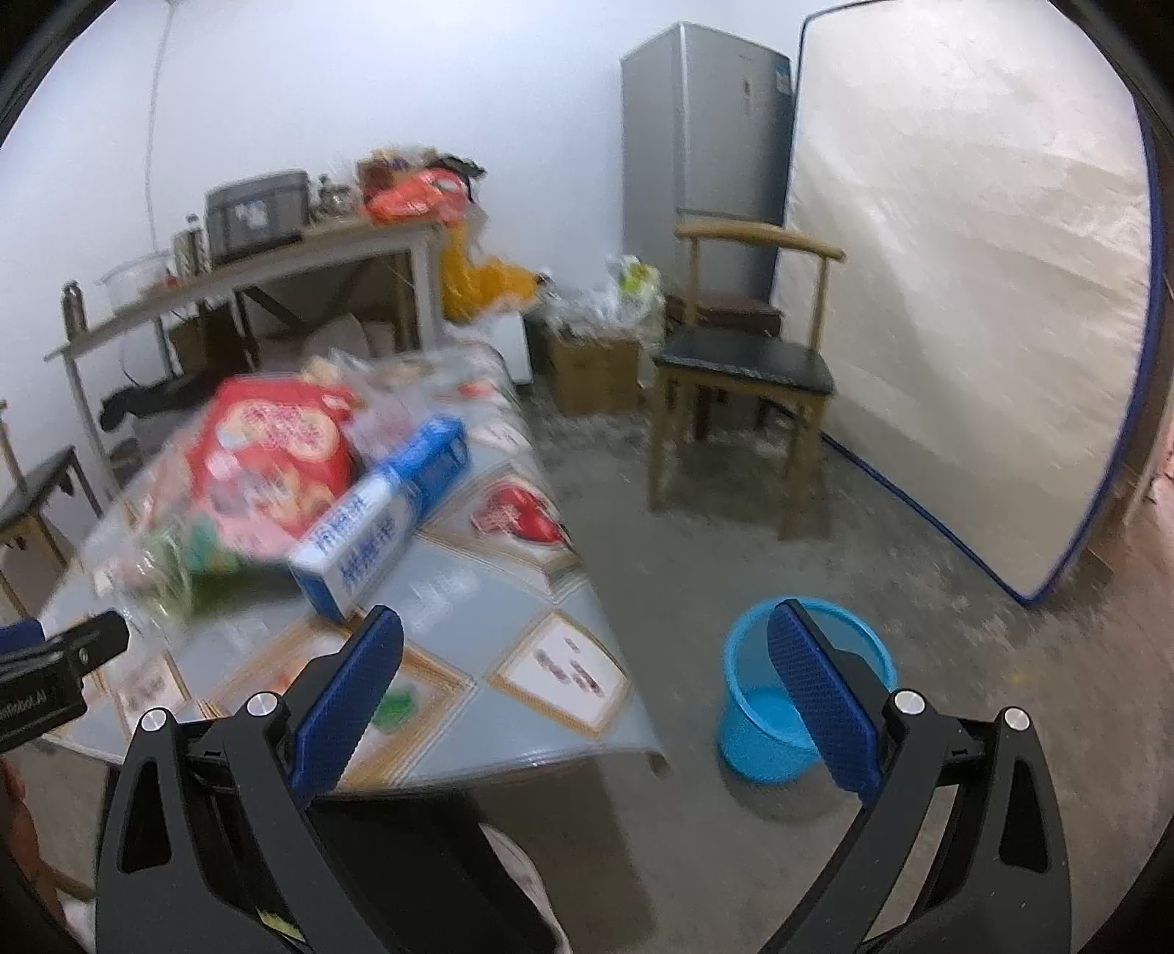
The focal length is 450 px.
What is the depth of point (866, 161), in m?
1.000
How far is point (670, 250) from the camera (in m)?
1.655
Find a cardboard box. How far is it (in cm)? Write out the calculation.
Position in the image: (593, 369)
Opposite edges: (553, 376), (637, 374)
Size in the image = sqrt((637 - 553)**2 + (376 - 374)**2) = 84 px
Real size ~ 29.9 cm
Distance = focal length * real size / size in the image = 450 * 29.9 / 84 = 160.2 cm
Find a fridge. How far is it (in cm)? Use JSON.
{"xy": [735, 147], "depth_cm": 136.8}
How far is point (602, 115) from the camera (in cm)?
167.4
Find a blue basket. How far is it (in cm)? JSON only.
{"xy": [764, 740], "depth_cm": 46.7}
